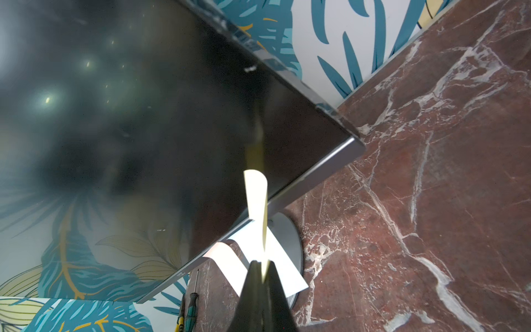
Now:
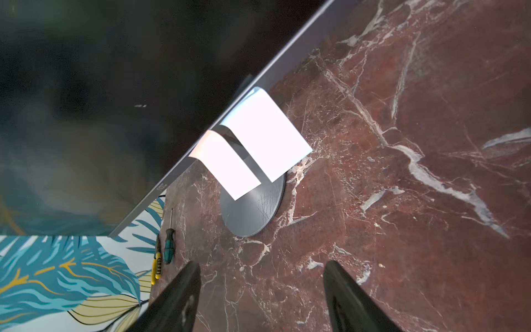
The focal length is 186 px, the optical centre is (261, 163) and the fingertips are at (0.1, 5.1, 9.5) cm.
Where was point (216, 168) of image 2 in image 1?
[226, 270]
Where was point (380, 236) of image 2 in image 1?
out of view
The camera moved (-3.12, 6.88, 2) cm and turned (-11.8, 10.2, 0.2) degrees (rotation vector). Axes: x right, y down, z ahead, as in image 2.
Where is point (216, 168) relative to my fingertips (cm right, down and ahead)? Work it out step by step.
Match in image 1: (226, 270)
Lens distortion: small, but non-square pixels can throw off triangulation
Depth ≈ 21.8 cm
Right of the camera = (x − centre x) × depth ÷ focal length = (216 − 261) × 21.8 ÷ 186 = -5.3 cm
Down from the camera = (y − centre y) × depth ÷ focal length = (168 − 163) × 21.8 ÷ 186 = 0.6 cm
Offset = (right, down, depth) − fingertips = (-5.3, 0.6, 21.8) − (0.1, 5.1, 9.5) = (-5.4, -4.5, 12.3) cm
Between the fingers? no
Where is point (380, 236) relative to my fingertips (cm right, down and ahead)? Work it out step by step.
Match in image 1: out of view, so can't triangulate
Depth ≈ 21.3 cm
Right of the camera ≈ 13.8 cm
Down from the camera ≈ 7.9 cm
Offset = (right, down, depth) − fingertips = (13.8, 7.9, 21.3) − (0.1, 5.1, 9.5) = (13.7, 2.8, 11.8) cm
Between the fingers? no
